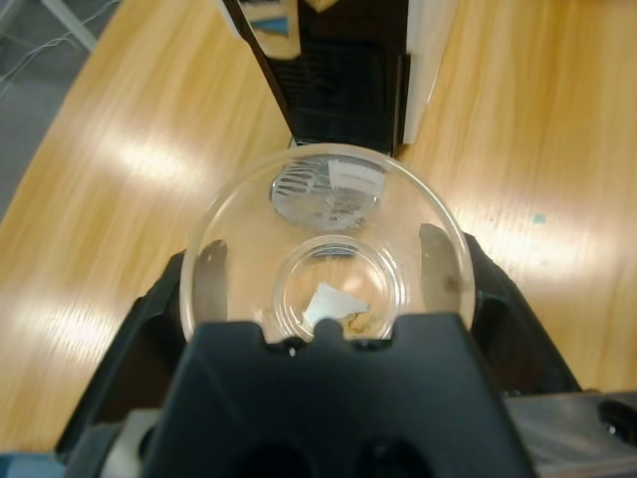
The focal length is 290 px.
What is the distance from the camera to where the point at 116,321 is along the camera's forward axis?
26.5 centimetres

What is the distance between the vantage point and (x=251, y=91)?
11.83 inches

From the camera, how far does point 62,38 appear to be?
1.682 m

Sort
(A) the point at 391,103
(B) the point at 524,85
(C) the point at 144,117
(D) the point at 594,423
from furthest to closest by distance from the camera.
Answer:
(C) the point at 144,117 → (B) the point at 524,85 → (A) the point at 391,103 → (D) the point at 594,423

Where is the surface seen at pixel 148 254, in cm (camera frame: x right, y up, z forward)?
(-16.5, 0.4, 27.6)

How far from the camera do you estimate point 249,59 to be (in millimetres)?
312

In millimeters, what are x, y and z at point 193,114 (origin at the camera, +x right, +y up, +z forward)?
(-137, 150, 308)

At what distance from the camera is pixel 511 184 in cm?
22.8

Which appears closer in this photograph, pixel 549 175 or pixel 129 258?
pixel 549 175

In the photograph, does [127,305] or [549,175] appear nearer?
[549,175]

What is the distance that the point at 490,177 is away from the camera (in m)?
0.233

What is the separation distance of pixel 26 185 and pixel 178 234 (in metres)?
0.224

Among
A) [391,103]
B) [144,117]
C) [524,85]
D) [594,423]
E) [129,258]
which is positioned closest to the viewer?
[594,423]

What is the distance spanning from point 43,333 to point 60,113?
0.264 metres

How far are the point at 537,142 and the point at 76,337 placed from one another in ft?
1.415

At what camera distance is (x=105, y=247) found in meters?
0.287

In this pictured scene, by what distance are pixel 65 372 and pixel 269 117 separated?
0.302 m

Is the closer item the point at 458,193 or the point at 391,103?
the point at 391,103

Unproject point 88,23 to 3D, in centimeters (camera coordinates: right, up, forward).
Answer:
(-137.5, 136.2, 164.5)

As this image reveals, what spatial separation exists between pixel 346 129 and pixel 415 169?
0.229ft

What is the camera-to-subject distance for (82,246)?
11.55 inches

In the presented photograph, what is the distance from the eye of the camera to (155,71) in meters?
0.335

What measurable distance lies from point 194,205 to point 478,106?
10.50 inches
